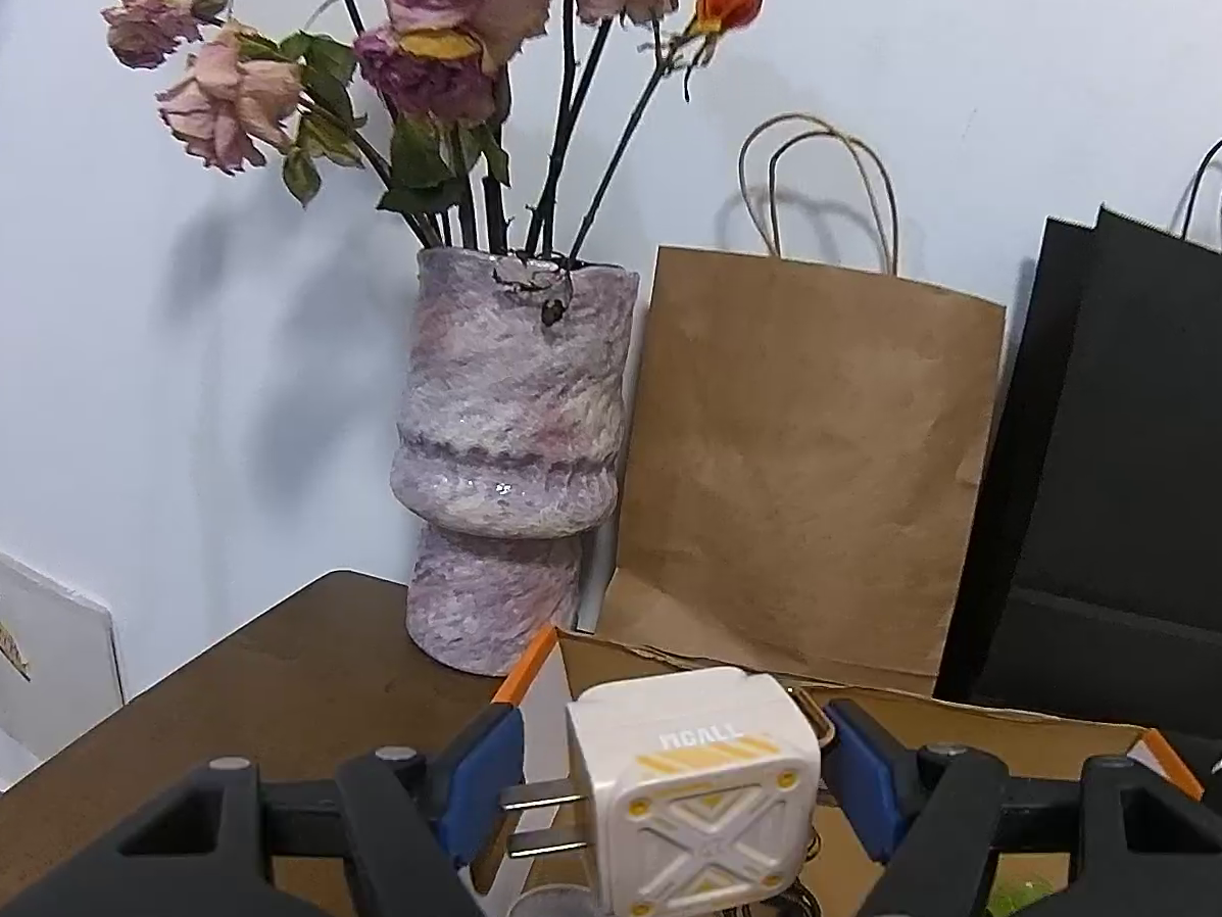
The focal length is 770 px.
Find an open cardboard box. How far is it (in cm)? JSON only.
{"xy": [975, 721], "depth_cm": 35.7}
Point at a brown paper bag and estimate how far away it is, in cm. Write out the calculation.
Position in the image: (807, 481)
Endpoints: (640, 369), (989, 424)
Apparent size = sqrt((989 - 640)^2 + (424 - 369)^2) = 353 px
Real size ≈ 20.4 cm
Distance = focal length * real size / apparent size = 770 * 20.4 / 353 = 44.5 cm
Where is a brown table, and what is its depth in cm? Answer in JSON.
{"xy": [271, 665], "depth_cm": 39.9}
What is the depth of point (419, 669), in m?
0.434
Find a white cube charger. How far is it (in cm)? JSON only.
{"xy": [694, 813], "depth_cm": 12.4}
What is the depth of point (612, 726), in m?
0.136
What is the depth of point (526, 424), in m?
0.380
